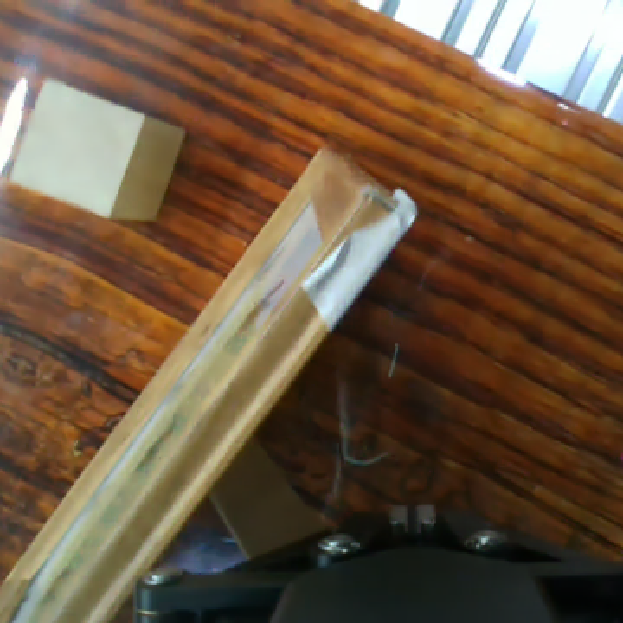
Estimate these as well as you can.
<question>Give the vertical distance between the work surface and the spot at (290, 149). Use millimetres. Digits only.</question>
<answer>0</answer>
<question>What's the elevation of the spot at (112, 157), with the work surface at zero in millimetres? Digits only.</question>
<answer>61</answer>
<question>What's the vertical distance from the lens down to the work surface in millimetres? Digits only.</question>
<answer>472</answer>
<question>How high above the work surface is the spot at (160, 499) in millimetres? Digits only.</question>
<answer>249</answer>
